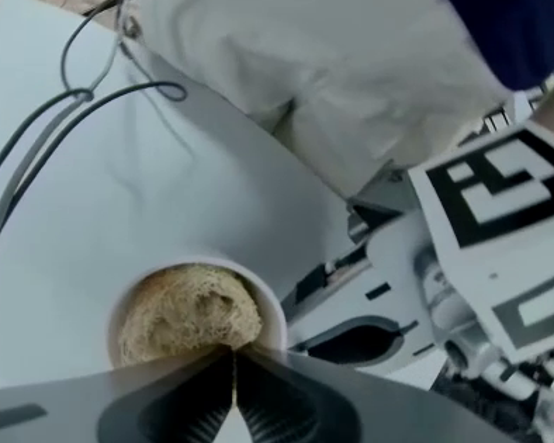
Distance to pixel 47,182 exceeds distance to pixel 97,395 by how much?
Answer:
about 3.2 inches
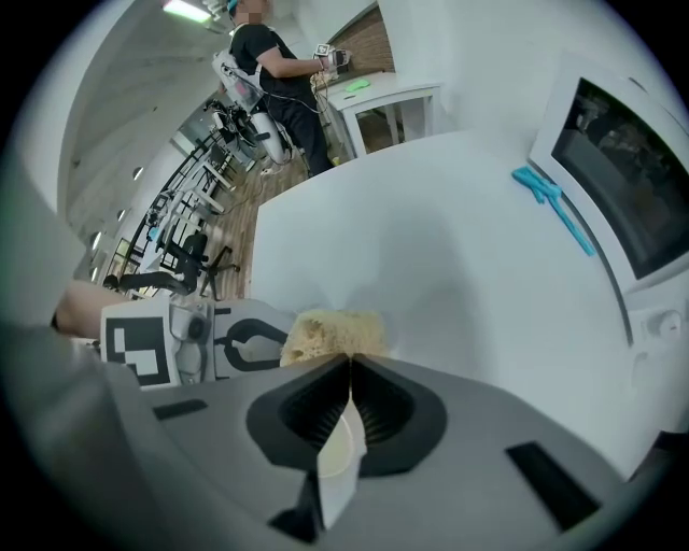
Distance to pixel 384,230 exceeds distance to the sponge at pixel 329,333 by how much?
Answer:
about 4.9 inches
